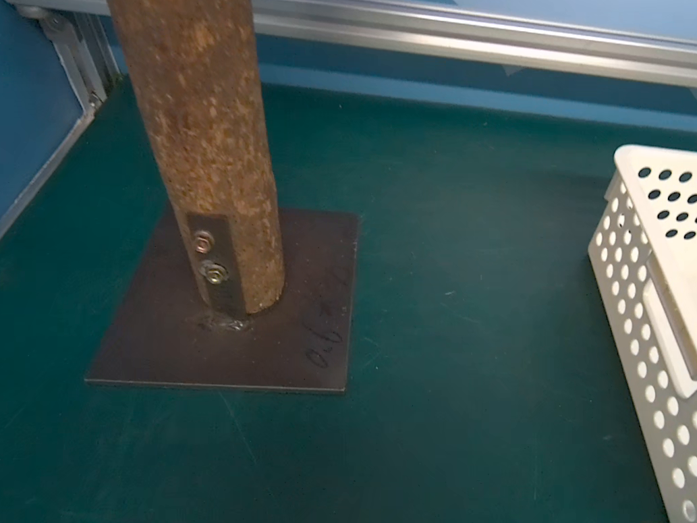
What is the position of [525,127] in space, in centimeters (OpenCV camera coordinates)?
(17.4, -12.1, 42.5)

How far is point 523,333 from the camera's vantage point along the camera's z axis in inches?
10.85

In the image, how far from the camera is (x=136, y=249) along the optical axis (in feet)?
1.056

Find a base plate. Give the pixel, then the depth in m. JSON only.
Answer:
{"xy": [281, 344], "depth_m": 0.270}

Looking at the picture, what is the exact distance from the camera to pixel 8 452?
9.49 inches

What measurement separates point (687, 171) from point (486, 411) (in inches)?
7.89

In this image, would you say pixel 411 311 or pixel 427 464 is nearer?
pixel 427 464

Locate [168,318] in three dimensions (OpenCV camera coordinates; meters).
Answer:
(-0.102, 0.032, 0.284)

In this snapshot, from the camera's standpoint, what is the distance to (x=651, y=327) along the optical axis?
0.223 metres

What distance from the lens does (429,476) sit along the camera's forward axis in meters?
0.225

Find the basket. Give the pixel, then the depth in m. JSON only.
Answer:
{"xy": [675, 400], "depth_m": 0.194}

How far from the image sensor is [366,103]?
0.445 metres

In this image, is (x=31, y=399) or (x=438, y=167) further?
(x=438, y=167)

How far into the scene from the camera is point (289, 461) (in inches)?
9.14

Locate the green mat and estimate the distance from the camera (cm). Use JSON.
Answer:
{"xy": [443, 260], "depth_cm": 31.6}

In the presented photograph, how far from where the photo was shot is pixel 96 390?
259 mm

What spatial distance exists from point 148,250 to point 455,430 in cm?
22.2

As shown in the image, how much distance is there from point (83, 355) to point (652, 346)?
0.309 metres

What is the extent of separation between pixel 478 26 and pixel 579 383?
29.3 centimetres

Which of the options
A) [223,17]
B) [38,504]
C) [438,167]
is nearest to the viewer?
[223,17]
